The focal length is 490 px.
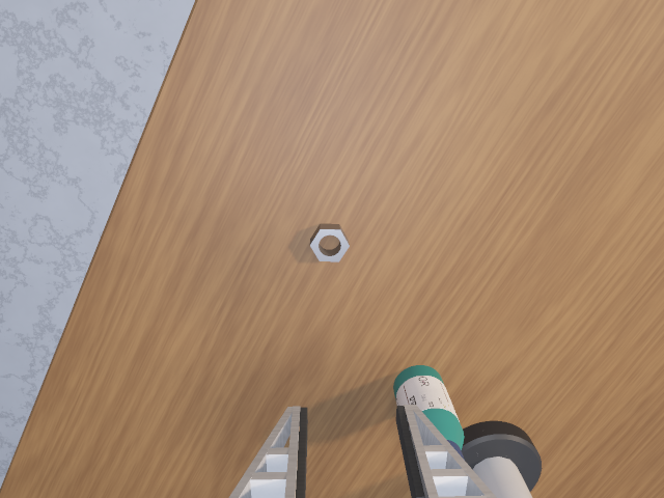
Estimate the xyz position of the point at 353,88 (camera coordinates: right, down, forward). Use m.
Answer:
(0.015, -0.111, 0.340)

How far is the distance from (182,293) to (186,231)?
0.052m

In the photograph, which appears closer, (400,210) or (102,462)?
(400,210)

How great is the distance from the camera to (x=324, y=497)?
0.475 m

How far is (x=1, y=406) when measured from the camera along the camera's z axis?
4.078 ft

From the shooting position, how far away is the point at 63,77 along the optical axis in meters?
0.972

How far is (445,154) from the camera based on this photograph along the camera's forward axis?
1.179 feet

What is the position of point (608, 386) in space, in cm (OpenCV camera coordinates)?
(24.7, 12.3, 44.1)

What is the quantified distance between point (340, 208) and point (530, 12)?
18.3 centimetres

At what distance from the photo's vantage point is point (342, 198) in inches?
14.50

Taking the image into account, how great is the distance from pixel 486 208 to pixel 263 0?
0.215 m

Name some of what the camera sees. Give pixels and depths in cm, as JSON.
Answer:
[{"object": "bottle", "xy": [431, 400], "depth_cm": 38.0}, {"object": "nut", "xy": [331, 253], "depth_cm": 37.5}]

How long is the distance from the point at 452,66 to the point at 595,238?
177 millimetres

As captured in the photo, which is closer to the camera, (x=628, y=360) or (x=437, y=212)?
(x=437, y=212)

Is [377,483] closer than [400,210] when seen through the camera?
No

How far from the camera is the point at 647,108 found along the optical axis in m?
0.353

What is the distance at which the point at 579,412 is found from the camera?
450 mm

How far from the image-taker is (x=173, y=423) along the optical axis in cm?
43.6
